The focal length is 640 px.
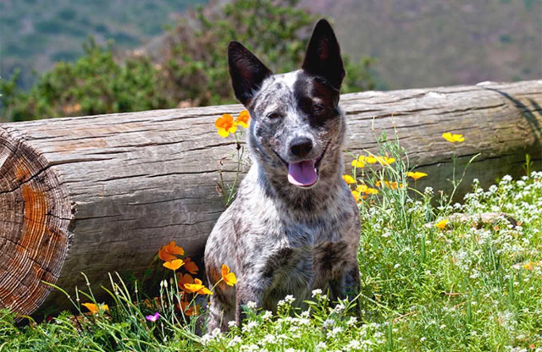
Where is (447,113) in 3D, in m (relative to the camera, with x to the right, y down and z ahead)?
(1.46, -0.51, 5.27)

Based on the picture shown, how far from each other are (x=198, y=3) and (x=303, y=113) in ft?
33.0

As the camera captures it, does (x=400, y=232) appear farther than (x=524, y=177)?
No

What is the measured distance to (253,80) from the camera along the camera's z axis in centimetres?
342

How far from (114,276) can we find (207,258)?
0.58m

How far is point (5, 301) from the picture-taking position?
3672 millimetres

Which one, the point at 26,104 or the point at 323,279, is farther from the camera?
the point at 26,104

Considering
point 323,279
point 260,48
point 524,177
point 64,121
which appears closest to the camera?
point 323,279

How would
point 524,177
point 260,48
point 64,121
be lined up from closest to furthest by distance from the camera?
point 64,121
point 524,177
point 260,48

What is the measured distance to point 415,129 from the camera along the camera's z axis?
5.01 meters

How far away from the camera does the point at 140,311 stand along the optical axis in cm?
328

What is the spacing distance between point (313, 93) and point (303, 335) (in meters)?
1.19

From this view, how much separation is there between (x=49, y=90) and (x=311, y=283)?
10.2m

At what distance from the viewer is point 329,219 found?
10.7 feet

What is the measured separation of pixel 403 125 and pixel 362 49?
72.4 feet

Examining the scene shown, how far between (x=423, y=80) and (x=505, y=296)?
23.7 meters

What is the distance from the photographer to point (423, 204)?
4785 millimetres

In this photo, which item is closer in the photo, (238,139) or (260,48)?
(238,139)

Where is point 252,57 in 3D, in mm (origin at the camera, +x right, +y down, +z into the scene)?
(-99, -625, 3371)

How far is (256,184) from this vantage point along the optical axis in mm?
3457

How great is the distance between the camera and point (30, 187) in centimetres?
354

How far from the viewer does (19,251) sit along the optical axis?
3629mm

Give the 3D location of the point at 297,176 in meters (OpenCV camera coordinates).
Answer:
(0.13, 0.00, 3.14)
